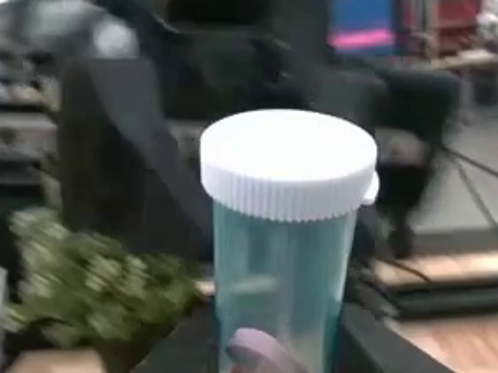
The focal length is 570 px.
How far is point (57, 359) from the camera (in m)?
0.648
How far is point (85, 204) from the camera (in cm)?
19.1
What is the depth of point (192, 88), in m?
0.200
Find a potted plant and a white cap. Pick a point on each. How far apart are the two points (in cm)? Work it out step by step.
Potted plant: at (106, 299), depth ≈ 47.2 cm
White cap: at (289, 160), depth ≈ 7.9 cm
Difference across the image ≈ 11.8 cm
Depth difference = 47.2 - 7.9 = 39.3 cm
Total distance = √(difference across the image² + depth difference²) = √(11.8² + 39.3²) = 41.0 cm
